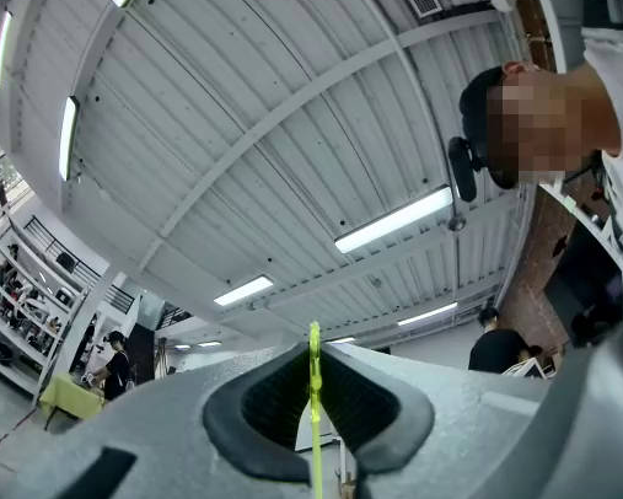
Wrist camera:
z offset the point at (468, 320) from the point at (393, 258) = 1.51 m
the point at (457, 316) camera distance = 3.95 m
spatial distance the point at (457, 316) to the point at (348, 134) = 5.09 m
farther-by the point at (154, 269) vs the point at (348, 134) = 1.40 m
